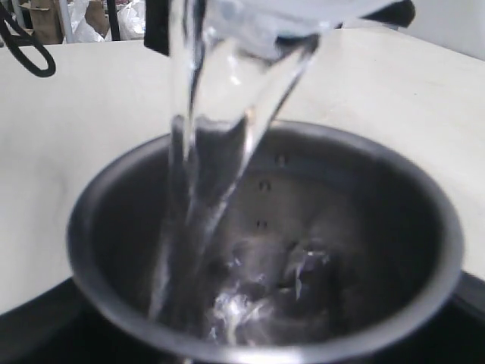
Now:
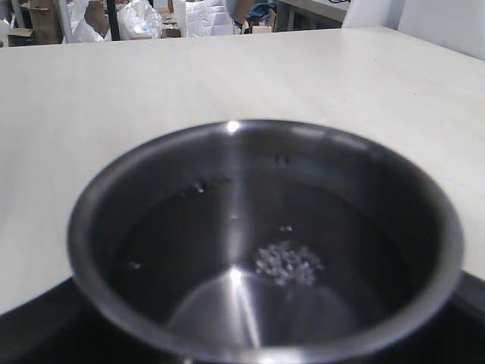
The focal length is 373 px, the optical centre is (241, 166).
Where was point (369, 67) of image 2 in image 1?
[369, 67]
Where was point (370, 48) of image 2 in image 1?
[370, 48]
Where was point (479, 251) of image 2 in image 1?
[479, 251]
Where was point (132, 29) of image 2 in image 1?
[133, 29]
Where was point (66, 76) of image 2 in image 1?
[65, 75]
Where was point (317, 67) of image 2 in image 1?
[316, 67]
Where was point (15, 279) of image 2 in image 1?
[12, 279]
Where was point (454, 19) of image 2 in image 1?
[454, 19]
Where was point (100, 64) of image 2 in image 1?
[99, 63]
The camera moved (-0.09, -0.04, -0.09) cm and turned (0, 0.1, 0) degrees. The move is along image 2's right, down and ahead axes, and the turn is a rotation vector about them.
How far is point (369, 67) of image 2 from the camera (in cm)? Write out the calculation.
In image 1: (369, 67)
Lens distortion: small
Without the rotation = (369, 67) rotated by (0, -0.1, 0) degrees = (368, 67)
Shift in x = 368 - 369 = -1 px, too small to triangulate
Depth by eye ≈ 45.0 cm
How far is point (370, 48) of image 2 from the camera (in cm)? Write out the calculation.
In image 1: (370, 48)
Lens distortion: small
Without the rotation = (370, 48) rotated by (0, -0.1, 0) degrees = (369, 48)
Shift in x = 369 - 370 = -1 px, too small to triangulate
Depth by eye ≈ 52.3 cm
